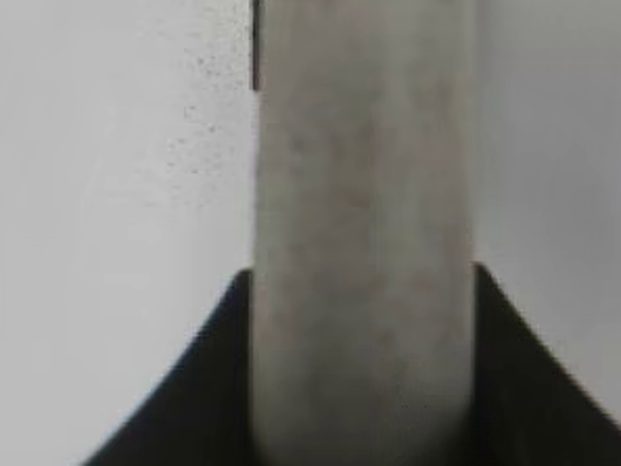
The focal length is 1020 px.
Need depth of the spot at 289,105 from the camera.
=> 8.8 centimetres
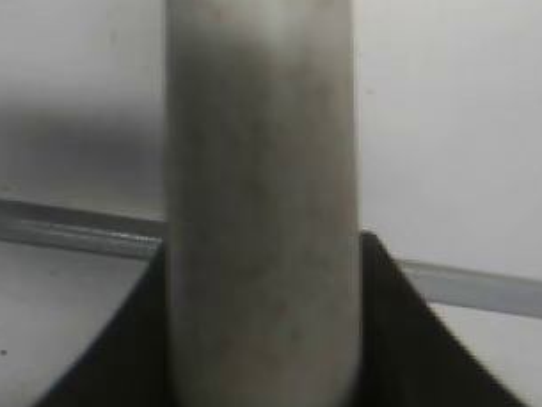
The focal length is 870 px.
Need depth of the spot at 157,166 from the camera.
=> 17.1 centimetres
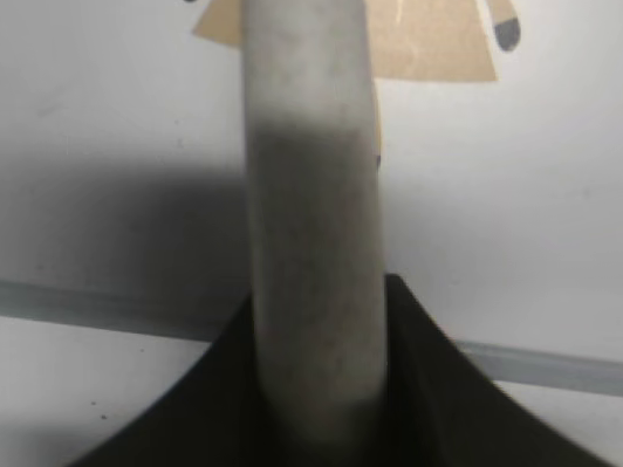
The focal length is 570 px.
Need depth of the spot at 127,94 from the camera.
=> 11.9 centimetres
